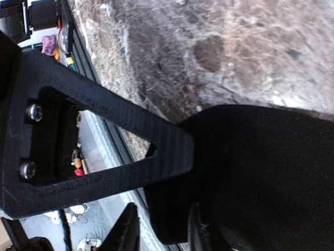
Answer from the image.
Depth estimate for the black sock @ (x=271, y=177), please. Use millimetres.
That's 62 mm.
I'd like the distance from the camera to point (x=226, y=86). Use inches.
About 2.9 in from the camera.
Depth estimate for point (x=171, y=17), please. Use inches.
Its depth is about 3.4 in.
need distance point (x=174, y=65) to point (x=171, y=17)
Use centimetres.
That's roughly 2.5 cm.
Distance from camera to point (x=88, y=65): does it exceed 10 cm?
Yes
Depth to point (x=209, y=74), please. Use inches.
Roughly 3.1 in from the viewpoint.
